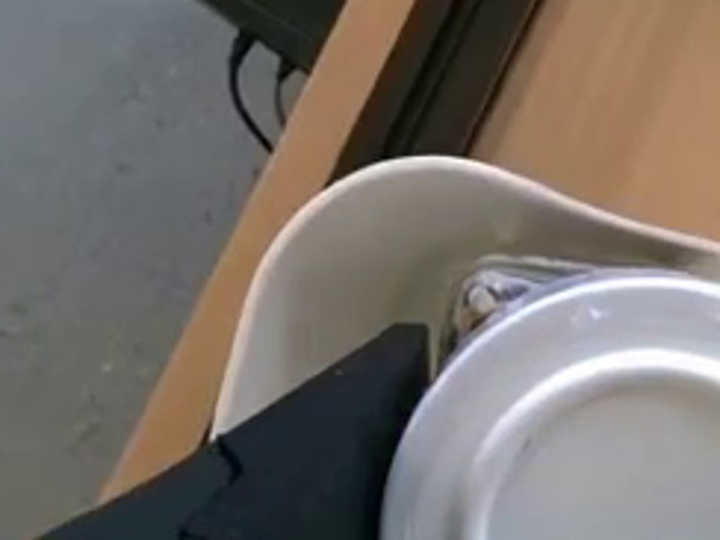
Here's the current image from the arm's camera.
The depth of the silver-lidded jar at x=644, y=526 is 7.5 centimetres.
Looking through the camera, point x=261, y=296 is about 12.2 centimetres away.
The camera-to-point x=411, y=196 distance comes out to 12.3 centimetres.
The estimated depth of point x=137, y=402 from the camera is 111.1 centimetres.
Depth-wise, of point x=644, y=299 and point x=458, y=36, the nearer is point x=644, y=299.
